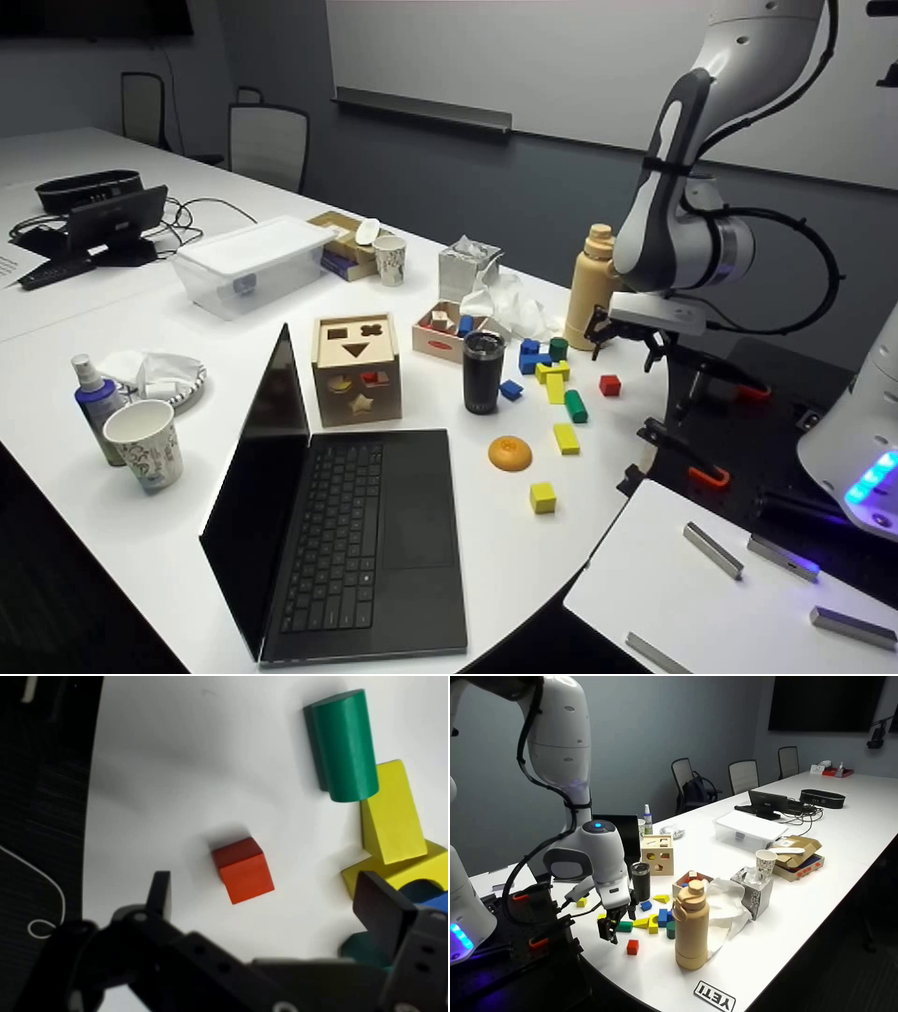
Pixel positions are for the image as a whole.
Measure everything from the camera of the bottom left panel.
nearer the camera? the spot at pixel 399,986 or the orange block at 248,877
The spot at pixel 399,986.
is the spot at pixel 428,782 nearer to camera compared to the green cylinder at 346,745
No.
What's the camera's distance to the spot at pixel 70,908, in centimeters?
96.2 centimeters.
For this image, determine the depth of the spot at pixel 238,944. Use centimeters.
28.2 centimeters.
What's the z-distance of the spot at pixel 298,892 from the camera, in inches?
10.7 inches.
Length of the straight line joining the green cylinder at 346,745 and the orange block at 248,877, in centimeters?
9.9 centimeters.
